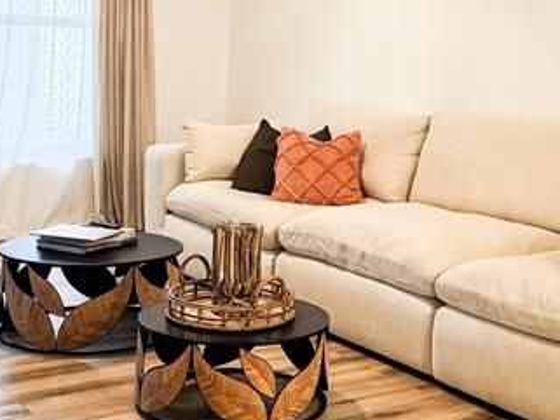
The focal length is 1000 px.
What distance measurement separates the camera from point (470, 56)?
470 cm

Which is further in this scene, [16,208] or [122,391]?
[16,208]

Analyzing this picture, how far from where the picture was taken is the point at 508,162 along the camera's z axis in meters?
4.19

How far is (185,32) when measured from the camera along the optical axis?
658 centimetres

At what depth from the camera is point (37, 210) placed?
6215 millimetres

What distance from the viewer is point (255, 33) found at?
6.45 meters

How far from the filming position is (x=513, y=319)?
10.2 ft

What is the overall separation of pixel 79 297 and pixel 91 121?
204 centimetres

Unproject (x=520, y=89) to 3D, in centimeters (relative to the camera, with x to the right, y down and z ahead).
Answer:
(107, -54, 442)

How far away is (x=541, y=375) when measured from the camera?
3048 mm

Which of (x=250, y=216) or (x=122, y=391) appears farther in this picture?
(x=250, y=216)

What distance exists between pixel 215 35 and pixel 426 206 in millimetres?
2748

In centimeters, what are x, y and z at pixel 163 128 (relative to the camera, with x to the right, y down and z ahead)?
(-77, -55, 665)

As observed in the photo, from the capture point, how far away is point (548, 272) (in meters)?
3.19

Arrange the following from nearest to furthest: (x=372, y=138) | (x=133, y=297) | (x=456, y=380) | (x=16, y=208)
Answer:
(x=456, y=380) → (x=133, y=297) → (x=372, y=138) → (x=16, y=208)

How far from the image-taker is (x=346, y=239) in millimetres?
3927

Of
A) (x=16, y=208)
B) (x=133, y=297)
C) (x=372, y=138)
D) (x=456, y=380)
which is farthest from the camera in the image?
(x=16, y=208)

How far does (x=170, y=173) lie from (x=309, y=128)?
0.82m

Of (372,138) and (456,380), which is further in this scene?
(372,138)

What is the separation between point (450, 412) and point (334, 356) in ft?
2.30

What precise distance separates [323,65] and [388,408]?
286 centimetres

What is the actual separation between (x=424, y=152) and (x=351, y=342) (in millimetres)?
1105

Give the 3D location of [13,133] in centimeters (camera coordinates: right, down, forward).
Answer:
(-161, -47, 608)
